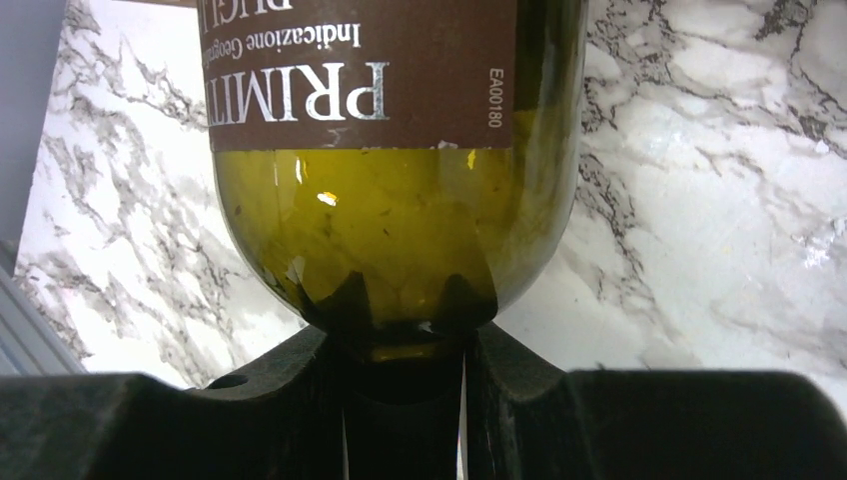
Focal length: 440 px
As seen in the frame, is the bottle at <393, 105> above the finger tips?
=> yes
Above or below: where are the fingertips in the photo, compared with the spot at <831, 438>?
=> above
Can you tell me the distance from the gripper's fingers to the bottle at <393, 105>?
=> 98 millimeters
